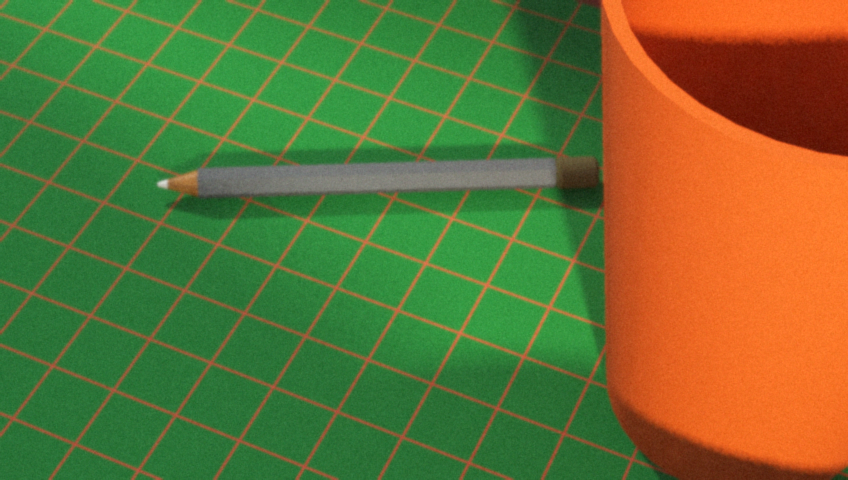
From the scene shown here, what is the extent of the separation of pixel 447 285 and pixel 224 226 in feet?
0.18

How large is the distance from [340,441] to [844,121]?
124mm

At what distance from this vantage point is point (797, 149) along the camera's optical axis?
0.25 m

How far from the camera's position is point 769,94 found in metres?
0.34

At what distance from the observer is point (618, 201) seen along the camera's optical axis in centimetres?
29.8

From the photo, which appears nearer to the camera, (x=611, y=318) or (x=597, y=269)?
(x=611, y=318)

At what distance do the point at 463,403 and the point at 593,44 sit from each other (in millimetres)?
121

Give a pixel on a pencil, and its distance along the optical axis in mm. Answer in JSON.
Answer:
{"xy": [388, 177], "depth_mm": 390}

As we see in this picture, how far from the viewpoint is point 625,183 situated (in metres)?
0.29

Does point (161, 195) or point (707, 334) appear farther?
point (161, 195)

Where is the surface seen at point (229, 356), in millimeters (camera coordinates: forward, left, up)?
(362, 43, -26)

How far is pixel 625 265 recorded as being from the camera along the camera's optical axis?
0.31m

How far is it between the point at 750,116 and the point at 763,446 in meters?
0.07

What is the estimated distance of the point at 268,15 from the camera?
43.6 centimetres

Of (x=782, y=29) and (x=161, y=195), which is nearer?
(x=782, y=29)

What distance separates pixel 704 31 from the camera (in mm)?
322

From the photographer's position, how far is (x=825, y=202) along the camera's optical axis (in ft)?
0.84

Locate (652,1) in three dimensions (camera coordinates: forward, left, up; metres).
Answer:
(0.306, -0.043, 0.044)
